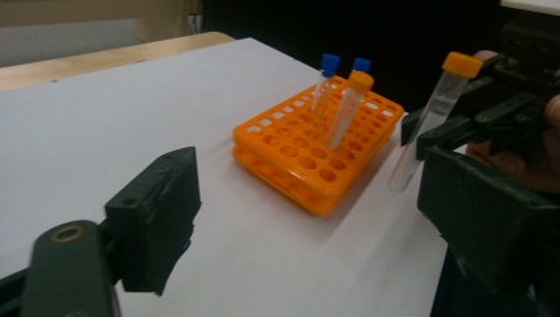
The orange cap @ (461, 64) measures 13 millimeters across.
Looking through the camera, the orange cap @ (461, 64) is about 183 millimeters away.
